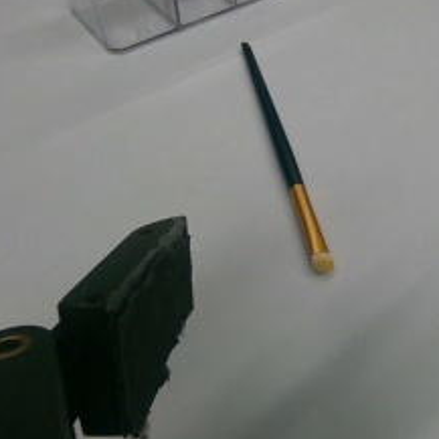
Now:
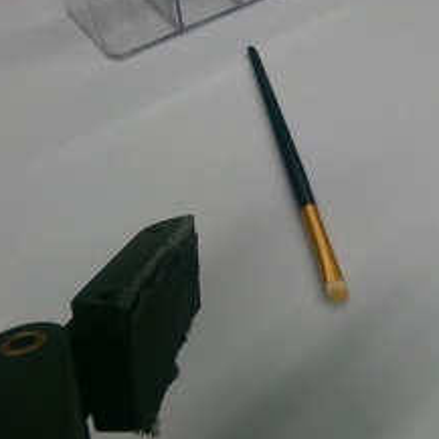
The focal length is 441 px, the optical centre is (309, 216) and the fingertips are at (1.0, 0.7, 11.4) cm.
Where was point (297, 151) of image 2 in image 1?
[287, 139]
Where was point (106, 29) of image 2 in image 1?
[107, 26]
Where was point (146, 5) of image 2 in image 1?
[146, 4]
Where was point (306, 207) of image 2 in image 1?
[294, 186]
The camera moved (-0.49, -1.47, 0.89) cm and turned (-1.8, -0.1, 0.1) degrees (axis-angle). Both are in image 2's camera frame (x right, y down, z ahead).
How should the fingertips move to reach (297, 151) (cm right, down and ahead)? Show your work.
In image 1: (287, 139)
Lens distortion: small
Corrected for the turn = (287, 139) rotated by (1.8, 0.1, -0.1) degrees = (287, 125)
Disparity in y = 125 - 151 = -26 px
Pixels from centre = 125 - 216 = -91 px
Depth = (focal length · move down - pixels from centre · move ahead) / disparity = (441 · (-1.47) - (-91) · 0.89) / (-26) = (-648.27 - (-80.99)) / (-26) = -567.28 / (-26) = 21.8 cm
Right of the camera = (x - centre x) · depth / focal length = (297 - 309) · 21.8 / 441 = -0.6 cm
Down from the camera = (y - centre y) · depth / focal length = (151 - 216) · 21.8 / 441 = -3.2 cm
From the fingertips = (right, down, depth) - fingertips = (-0.6, -3.2, 21.8) - (1.0, 0.7, 11.4) = (-1.6, -3.9, 10.4) cm
Between the fingers? no
